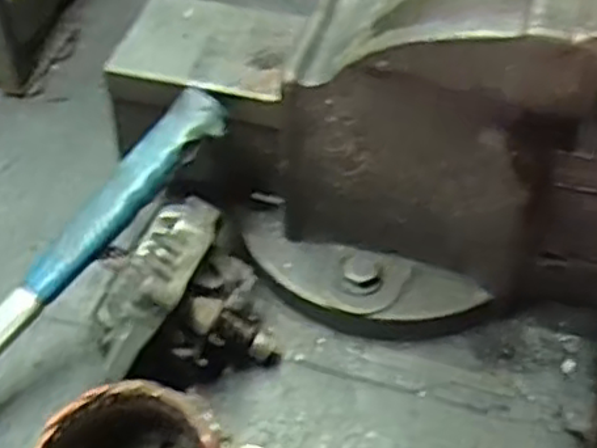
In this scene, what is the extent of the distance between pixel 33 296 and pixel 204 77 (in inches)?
7.62

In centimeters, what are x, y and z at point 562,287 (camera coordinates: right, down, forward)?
(20.0, 4.8, 61.8)

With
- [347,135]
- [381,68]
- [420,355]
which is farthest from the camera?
[420,355]

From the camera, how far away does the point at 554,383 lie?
58.4 cm

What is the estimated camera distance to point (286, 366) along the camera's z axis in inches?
23.55

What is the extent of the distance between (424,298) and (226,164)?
0.183 meters

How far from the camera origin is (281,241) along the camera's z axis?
64.3cm

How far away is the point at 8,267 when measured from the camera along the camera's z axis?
0.667 meters

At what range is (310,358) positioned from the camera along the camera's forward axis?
607mm

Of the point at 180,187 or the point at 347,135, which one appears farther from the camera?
the point at 180,187

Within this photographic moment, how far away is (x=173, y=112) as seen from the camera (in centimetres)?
56.6

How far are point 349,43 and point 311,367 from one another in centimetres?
23.4

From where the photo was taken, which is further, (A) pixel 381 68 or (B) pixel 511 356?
(B) pixel 511 356

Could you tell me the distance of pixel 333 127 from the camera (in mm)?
543

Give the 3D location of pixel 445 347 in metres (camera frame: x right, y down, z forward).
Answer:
(0.110, 0.093, 0.608)

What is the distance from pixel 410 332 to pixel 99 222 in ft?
0.796

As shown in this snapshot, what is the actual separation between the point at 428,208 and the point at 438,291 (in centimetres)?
7.0

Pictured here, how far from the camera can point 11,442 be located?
1.836ft

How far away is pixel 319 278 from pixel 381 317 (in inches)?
2.23

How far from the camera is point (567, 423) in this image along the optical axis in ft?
1.862

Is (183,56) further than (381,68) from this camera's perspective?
Yes

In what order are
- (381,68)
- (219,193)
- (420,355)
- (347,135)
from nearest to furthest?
(381,68)
(347,135)
(420,355)
(219,193)

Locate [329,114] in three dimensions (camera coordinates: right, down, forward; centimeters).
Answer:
(2.1, -7.1, 53.8)
